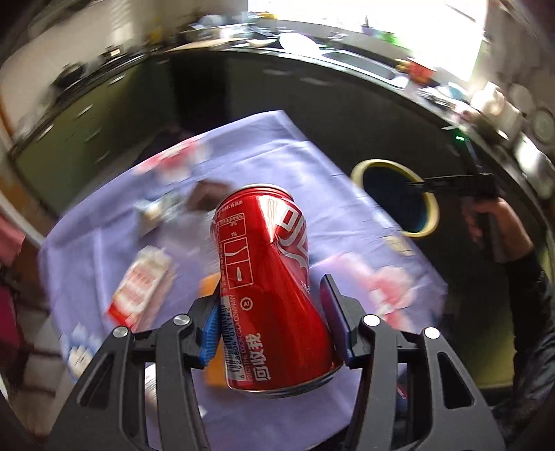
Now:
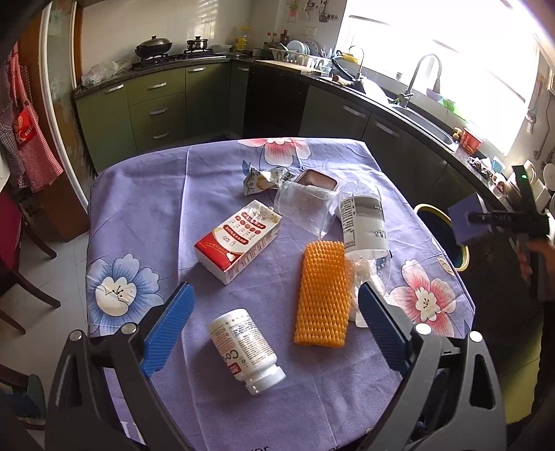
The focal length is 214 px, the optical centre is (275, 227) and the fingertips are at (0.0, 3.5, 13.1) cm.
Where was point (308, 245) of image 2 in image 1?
[204, 280]
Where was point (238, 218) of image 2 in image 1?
[133, 274]
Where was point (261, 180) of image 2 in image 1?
[149, 217]
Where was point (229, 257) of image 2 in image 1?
[133, 318]
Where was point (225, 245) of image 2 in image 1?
[127, 307]
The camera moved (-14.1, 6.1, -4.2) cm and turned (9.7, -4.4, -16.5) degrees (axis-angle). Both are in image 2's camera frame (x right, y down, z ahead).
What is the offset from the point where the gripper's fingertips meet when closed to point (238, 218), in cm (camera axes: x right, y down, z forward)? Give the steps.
Same point in image 1: (133, 274)
Lens distortion: too large to triangulate
Depth by eye ≈ 28.0 cm
Right of the camera = (x - centre x) * depth / focal length = (238 - 275) * 28.0 / 214 = -4.8 cm
Down from the camera = (y - centre y) * depth / focal length = (218 - 227) * 28.0 / 214 = -1.2 cm
From the fingertips = (right, down, depth) - fingertips = (-4.8, -1.2, 28.0) - (0.0, 3.5, 13.1) = (-4.8, -4.7, 14.9) cm
Is that point where the fingertips would close? no
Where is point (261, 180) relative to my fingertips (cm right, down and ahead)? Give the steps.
Same point in image 1: (149, 217)
Lens distortion: too large to triangulate
Depth by eye ≈ 34.4 cm
Right of the camera ≈ -2.2 cm
Down from the camera ≈ -7.7 cm
From the fingertips = (right, down, depth) - fingertips = (-2.2, -7.7, 34.4) - (0.0, 3.5, 13.1) = (-2.2, -11.2, 21.3) cm
Is that point where the fingertips would close? no
